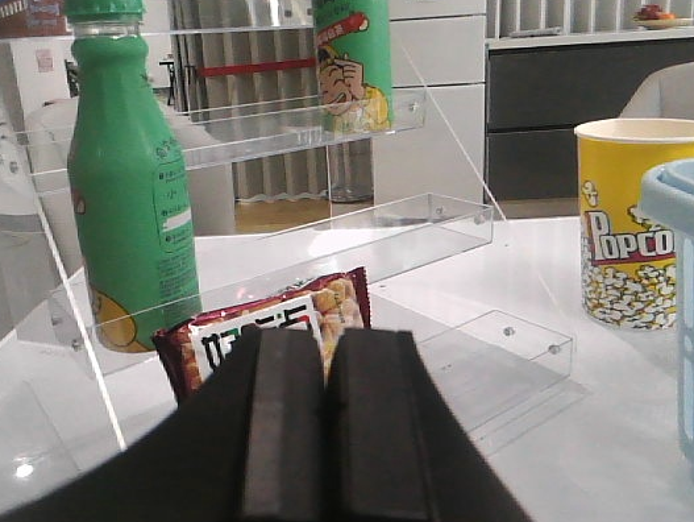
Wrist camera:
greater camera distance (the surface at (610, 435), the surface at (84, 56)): The surface at (610, 435)
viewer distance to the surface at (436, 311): 66.3 centimetres
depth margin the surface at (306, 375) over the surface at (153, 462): 2.7 centimetres
